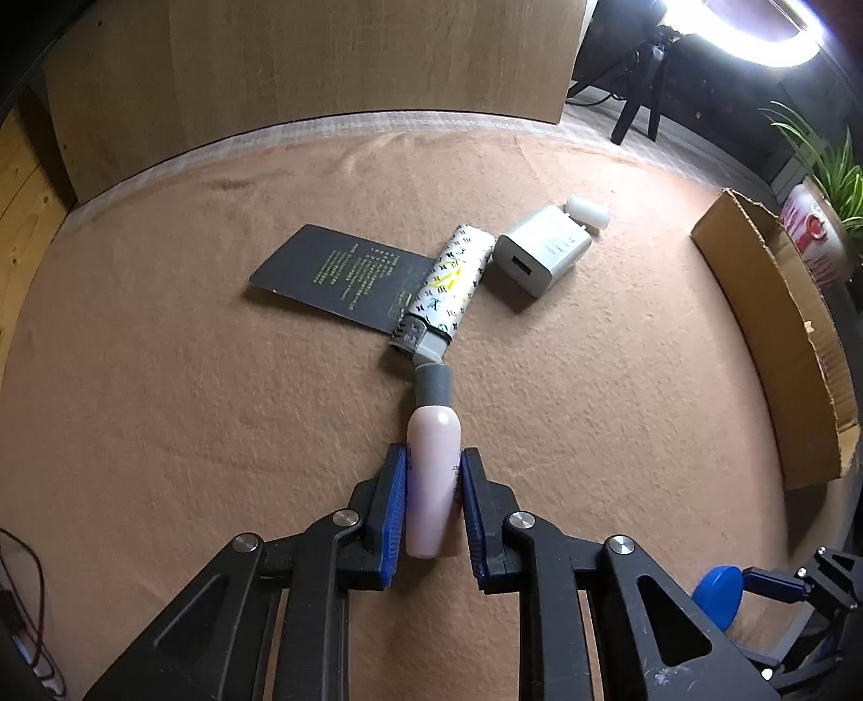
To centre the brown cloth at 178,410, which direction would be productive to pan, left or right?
left
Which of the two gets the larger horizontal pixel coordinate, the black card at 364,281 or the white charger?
the white charger
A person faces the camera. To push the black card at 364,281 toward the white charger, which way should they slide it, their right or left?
left
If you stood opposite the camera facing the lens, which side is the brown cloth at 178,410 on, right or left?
right
